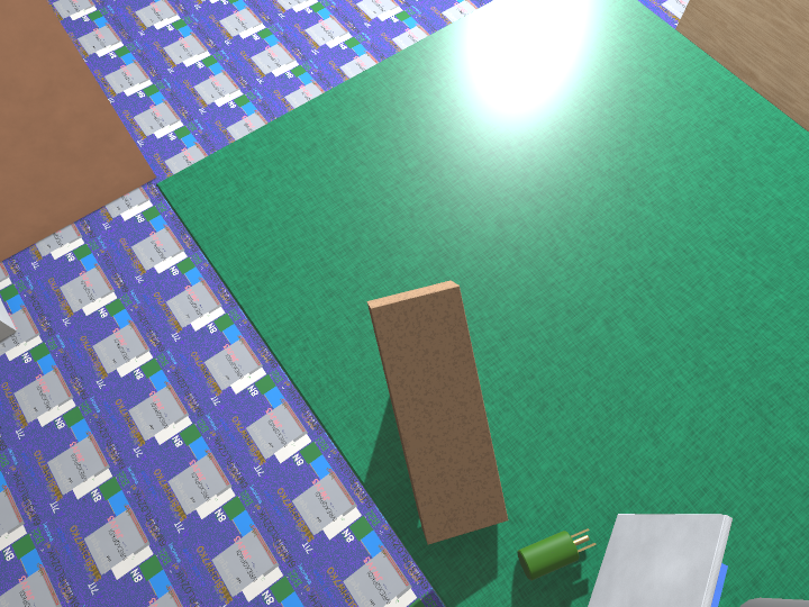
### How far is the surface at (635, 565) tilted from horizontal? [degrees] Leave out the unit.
78

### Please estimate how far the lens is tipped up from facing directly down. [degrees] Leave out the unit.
25

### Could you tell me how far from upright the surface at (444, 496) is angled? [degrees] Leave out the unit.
54

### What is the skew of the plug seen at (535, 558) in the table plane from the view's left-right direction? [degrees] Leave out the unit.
21

